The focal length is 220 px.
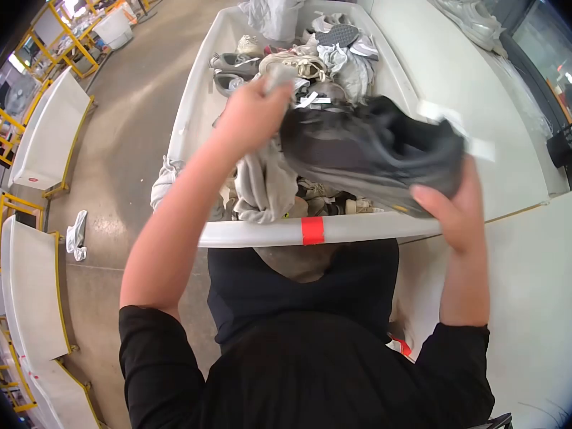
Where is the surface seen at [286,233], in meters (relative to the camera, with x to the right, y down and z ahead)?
(0.000, 0.043, 0.487)

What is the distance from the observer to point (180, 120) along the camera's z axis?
581 mm

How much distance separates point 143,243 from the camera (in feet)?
0.749

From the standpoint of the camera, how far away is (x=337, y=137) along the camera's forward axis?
246 mm

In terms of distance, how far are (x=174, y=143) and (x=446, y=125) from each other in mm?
648

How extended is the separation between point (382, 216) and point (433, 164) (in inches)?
12.13

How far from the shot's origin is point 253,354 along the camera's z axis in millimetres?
518

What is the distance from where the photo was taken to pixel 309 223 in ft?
1.591

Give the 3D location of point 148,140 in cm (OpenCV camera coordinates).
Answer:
(-111.1, -60.5, 144.0)

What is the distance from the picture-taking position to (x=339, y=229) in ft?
1.552

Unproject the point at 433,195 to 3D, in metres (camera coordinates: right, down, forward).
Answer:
(0.153, -0.021, 0.189)

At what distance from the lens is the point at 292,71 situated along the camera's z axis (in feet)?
0.834

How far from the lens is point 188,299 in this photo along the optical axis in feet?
4.038

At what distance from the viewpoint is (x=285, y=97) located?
257 millimetres
